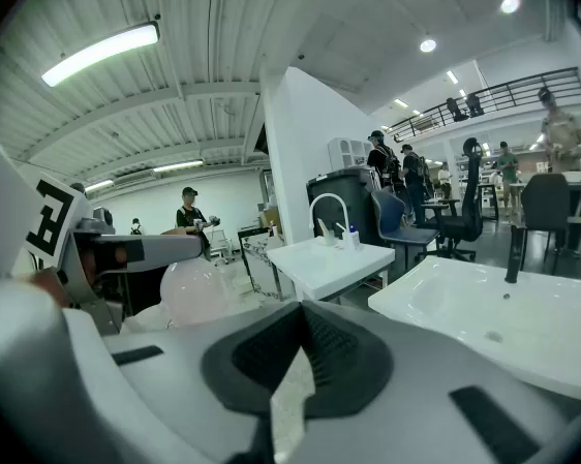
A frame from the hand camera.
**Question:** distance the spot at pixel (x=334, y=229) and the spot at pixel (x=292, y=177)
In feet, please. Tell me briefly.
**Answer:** About 2.1 feet apart.

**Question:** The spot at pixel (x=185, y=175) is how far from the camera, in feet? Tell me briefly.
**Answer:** The spot at pixel (x=185, y=175) sits about 11.9 feet away.

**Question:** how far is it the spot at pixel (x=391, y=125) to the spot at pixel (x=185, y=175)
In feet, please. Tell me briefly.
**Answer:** About 23.4 feet.

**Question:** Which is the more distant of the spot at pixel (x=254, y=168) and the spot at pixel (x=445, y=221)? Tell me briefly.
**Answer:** The spot at pixel (x=254, y=168) is the farther one.

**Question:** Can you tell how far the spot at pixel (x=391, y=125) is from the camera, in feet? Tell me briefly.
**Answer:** Approximately 14.9 feet.

